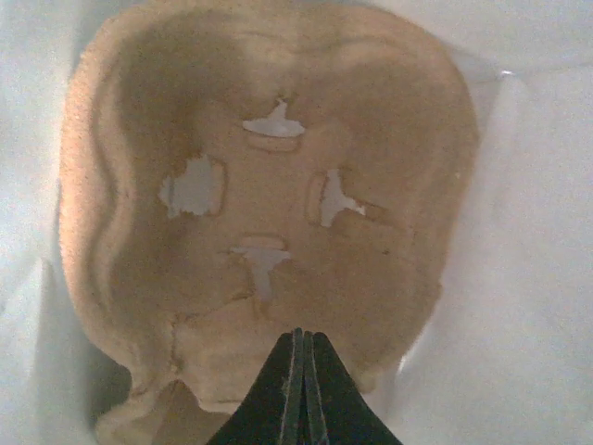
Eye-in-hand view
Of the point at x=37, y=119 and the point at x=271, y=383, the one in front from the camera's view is the point at x=271, y=383.
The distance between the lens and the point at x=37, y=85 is 12.2 cm.
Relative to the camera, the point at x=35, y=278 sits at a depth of 14.0 cm.
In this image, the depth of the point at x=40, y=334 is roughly 14.8 cm.
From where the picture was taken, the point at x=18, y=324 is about 14.2 cm away.
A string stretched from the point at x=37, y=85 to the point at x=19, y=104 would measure 0.9 cm.
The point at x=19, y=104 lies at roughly 12.1 cm from the camera.
